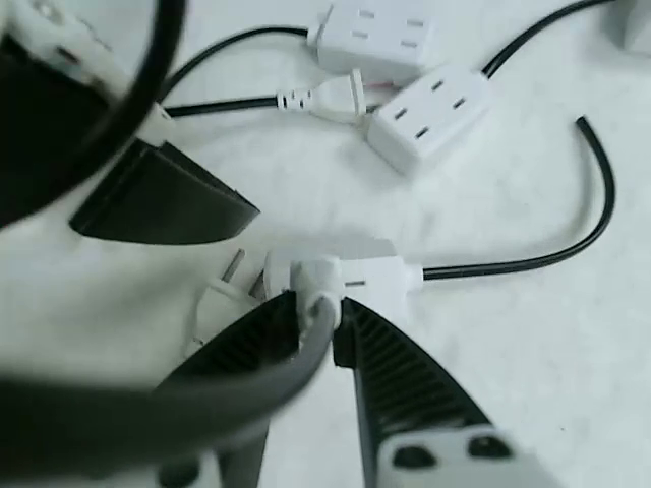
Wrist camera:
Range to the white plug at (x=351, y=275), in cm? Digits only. 17.8
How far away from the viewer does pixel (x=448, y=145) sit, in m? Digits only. 0.192
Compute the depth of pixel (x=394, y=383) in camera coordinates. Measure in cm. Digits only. 9.7
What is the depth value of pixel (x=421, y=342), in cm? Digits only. 18.0
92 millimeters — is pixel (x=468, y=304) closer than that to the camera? no
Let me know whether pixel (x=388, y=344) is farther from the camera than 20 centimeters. no
